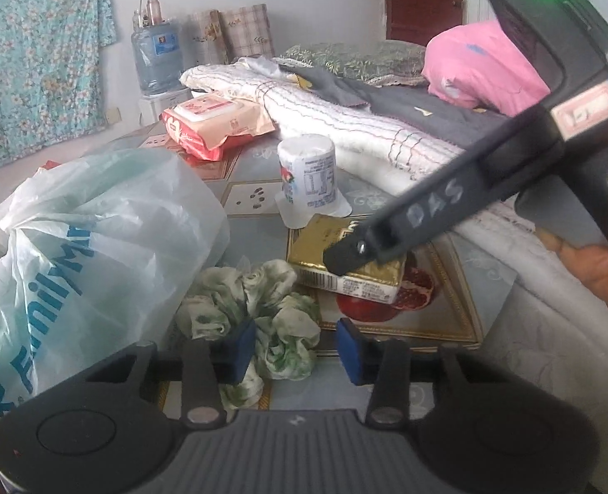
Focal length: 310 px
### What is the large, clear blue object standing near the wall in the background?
It is a large water bottle.

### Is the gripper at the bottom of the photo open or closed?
It is open.

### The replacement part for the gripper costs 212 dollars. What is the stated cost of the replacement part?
The replacement part costs 212 dollars.

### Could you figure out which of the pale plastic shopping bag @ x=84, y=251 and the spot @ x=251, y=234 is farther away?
That's the spot @ x=251, y=234.

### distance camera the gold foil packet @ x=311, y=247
7.5 inches from the camera.

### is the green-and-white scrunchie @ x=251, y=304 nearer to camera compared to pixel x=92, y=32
yes

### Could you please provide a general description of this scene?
A gripper is positioned before a low surface on which several household items rest, among them a plastic bag, a bunched piece of fabric, a white container and a packet of wipes or tissues. Bedding and cushions lie behind the surface, and a patterned curtain hangs on the left.

